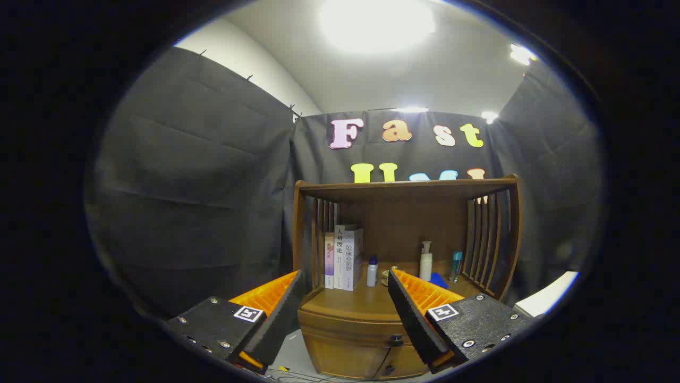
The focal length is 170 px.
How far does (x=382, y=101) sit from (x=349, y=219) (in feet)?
7.422

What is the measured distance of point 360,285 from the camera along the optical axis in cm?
56.6

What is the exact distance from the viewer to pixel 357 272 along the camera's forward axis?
1.897 feet

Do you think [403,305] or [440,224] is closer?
[403,305]

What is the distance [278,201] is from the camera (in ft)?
3.380

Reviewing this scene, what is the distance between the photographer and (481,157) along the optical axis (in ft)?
3.195

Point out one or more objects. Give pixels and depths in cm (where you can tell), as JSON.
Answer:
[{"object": "blue cap", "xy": [373, 259], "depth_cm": 56.4}, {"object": "slim teal bottle", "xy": [456, 266], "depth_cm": 49.4}, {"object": "small brown wooden cabinet", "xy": [406, 250], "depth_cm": 64.5}, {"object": "white pump bottle", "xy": [426, 261], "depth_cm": 54.0}, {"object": "small dark knob", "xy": [396, 338]}]

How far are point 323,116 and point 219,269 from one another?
4.811 feet

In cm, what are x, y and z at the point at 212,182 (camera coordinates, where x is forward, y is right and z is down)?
(67.1, -65.5, -9.2)

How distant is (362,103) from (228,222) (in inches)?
96.77

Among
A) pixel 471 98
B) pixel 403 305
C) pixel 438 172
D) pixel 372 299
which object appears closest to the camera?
pixel 403 305

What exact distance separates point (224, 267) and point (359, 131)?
1.358 m

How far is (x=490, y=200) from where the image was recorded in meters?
0.390

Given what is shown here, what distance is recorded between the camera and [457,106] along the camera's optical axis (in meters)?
1.771

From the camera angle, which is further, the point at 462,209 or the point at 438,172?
the point at 438,172

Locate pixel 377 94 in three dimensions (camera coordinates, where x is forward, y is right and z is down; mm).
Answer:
(1975, 452, -1640)

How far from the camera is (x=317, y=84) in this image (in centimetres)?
184.8

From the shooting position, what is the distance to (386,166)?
114.9 centimetres
